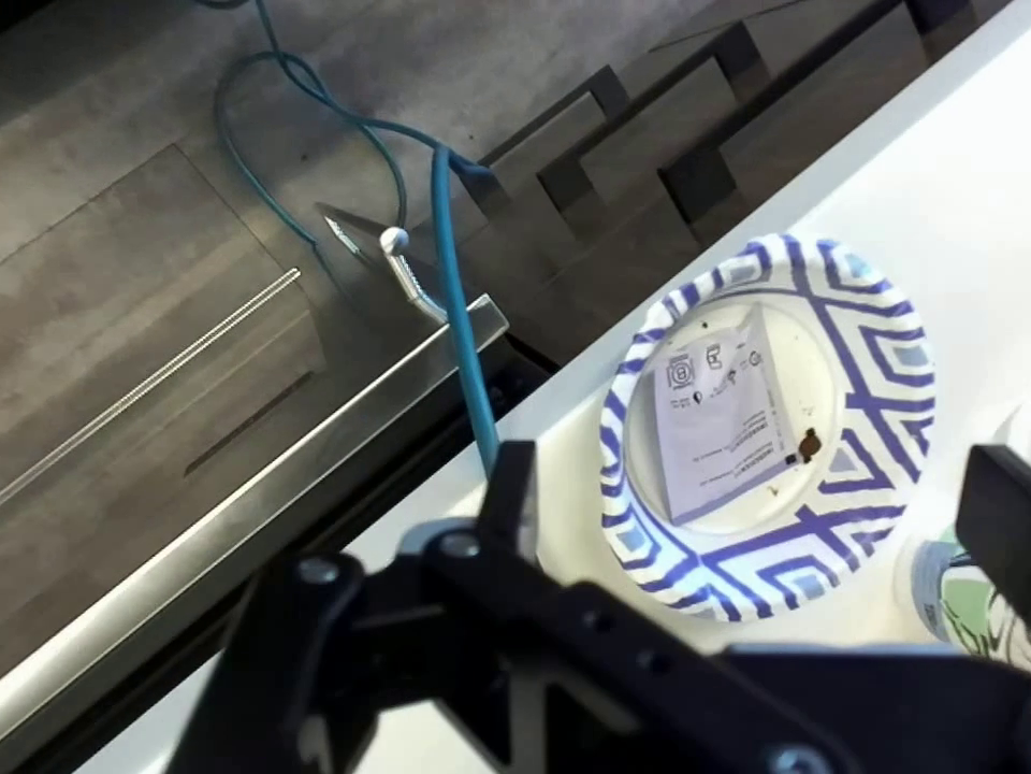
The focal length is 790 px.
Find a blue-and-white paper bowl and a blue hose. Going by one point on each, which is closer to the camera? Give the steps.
Blue-and-white paper bowl: at (738, 576), depth: about 31.5 cm
Blue hose: at (299, 71), depth: about 96.5 cm
Comparison: 31.5 < 96.5
Answer: blue-and-white paper bowl
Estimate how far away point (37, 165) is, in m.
0.898
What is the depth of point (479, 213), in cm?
74.0
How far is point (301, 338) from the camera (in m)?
1.029
